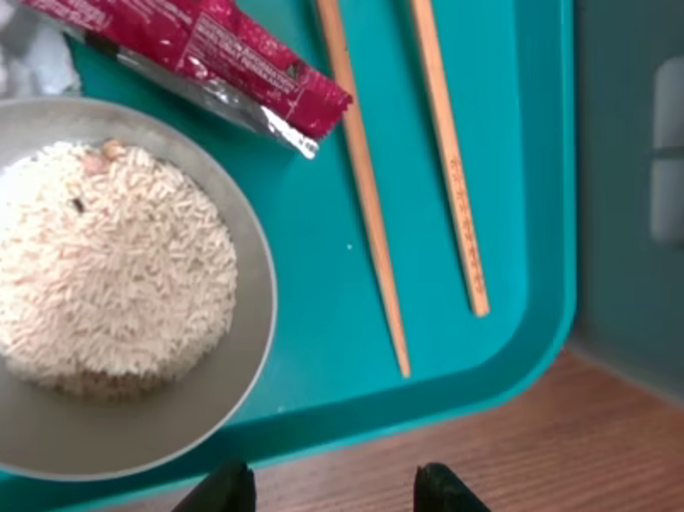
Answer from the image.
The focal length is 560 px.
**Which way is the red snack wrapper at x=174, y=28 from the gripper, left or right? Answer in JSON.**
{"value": "left"}

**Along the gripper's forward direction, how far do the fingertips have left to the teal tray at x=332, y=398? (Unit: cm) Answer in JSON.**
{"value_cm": 12.9}

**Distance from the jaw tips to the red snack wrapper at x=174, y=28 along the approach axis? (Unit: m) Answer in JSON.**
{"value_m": 0.107}

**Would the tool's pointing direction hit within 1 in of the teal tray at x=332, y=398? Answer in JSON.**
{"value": false}

